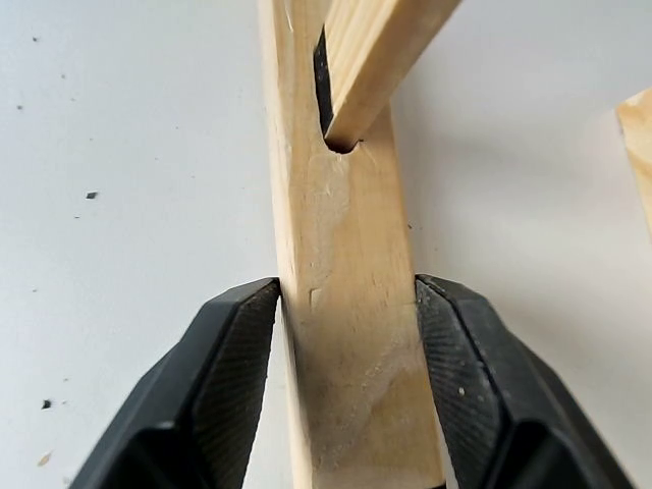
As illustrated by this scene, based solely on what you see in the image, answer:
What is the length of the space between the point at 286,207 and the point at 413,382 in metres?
0.060

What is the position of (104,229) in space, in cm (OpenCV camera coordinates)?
(-7.6, -1.1, 10.1)

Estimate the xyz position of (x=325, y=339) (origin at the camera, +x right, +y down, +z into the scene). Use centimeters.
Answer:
(-0.3, 2.1, 8.6)

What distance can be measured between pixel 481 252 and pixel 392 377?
0.219 feet

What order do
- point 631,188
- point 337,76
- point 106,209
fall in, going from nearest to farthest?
point 337,76 < point 106,209 < point 631,188

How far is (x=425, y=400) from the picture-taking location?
3.31 inches

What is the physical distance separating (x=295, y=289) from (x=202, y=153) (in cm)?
6.4

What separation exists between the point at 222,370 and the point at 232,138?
0.085 m

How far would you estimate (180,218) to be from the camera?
105 millimetres

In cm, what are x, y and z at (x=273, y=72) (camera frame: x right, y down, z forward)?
(-1.9, -5.9, 9.4)

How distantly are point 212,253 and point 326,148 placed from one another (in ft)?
0.170

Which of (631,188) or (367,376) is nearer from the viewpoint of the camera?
(367,376)

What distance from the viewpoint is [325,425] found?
80 millimetres

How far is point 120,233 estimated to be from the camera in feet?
0.333

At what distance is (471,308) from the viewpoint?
2.80 inches

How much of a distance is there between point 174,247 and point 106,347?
36mm

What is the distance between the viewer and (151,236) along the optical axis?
10.3 cm

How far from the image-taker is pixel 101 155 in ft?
0.344

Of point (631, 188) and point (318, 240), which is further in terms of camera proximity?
point (631, 188)

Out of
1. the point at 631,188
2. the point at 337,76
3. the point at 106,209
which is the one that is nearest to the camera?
the point at 337,76

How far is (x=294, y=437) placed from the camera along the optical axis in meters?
0.083

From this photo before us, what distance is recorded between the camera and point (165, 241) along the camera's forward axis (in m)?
0.103
